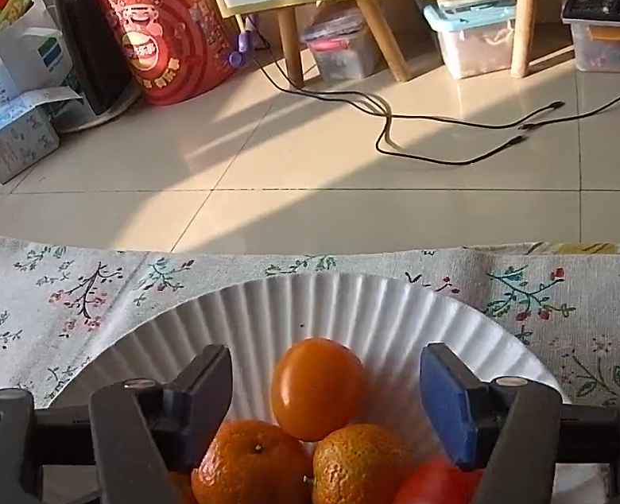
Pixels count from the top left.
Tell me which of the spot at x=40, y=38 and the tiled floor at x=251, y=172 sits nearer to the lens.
tiled floor at x=251, y=172
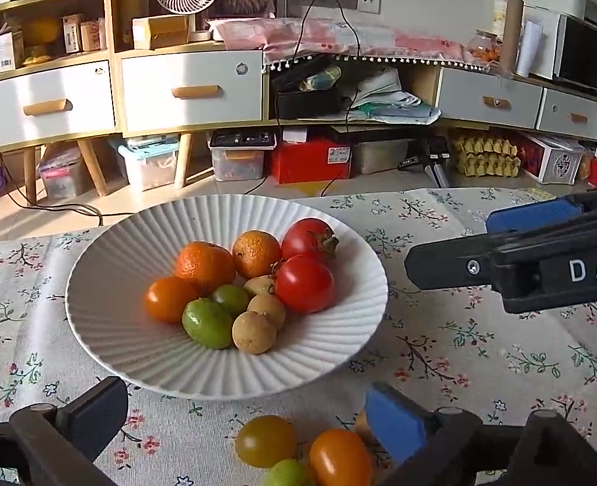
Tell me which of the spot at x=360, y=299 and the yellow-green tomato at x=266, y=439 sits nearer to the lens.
yellow-green tomato at x=266, y=439
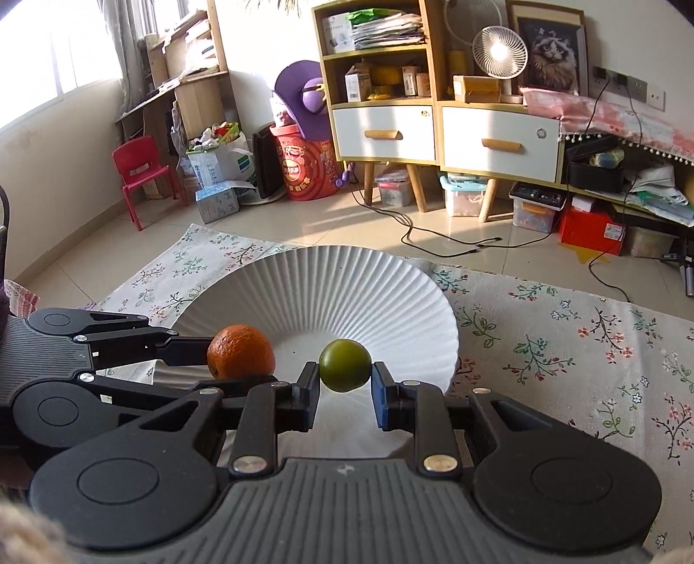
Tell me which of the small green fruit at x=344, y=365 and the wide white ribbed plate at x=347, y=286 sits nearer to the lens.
small green fruit
